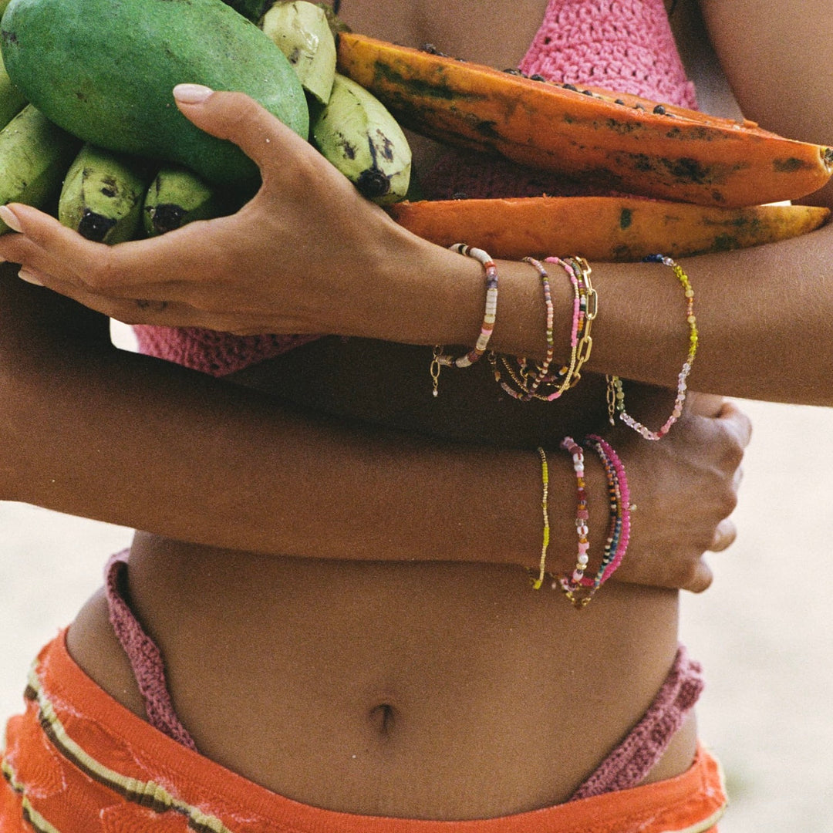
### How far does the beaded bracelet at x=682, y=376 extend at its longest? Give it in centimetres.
around 7.6 centimetres

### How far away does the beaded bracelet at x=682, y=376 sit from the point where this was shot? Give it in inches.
around 27.0 inches

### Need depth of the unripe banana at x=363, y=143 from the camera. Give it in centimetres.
around 61.6 centimetres

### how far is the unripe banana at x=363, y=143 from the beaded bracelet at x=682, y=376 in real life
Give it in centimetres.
around 18.0 centimetres

